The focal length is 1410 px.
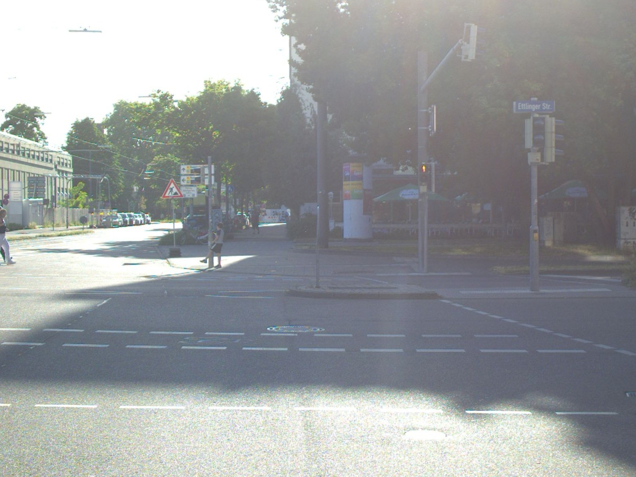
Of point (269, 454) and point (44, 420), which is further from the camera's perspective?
point (44, 420)

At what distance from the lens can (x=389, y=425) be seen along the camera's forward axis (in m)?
10.8

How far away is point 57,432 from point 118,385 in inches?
117

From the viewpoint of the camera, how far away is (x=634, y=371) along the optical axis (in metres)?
14.8

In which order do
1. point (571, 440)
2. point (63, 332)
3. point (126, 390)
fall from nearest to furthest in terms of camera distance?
1. point (571, 440)
2. point (126, 390)
3. point (63, 332)

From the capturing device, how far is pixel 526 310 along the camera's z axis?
72.6ft

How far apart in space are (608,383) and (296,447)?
199 inches

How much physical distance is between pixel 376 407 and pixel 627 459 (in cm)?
288

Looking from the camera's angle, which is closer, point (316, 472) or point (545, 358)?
point (316, 472)

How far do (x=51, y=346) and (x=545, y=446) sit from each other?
7847mm

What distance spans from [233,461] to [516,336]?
964 centimetres

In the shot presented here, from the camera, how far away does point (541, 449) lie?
983cm

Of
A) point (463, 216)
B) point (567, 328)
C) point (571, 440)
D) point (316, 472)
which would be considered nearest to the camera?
point (316, 472)

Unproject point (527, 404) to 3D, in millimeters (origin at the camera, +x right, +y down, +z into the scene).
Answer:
(1800, 1413, 12138)

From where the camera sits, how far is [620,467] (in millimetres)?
9118

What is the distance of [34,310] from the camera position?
2164 centimetres

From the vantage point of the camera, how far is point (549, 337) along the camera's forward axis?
18.3 m

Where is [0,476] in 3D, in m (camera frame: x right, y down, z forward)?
(-1.90, 1.41, 8.43)

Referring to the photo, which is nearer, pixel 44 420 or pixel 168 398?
pixel 44 420

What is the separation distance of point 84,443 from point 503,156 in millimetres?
38984

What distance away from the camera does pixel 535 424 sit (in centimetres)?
1096

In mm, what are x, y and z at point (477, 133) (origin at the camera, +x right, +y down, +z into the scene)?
(5043, -3291, 44773)

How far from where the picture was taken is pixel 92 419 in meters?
10.8
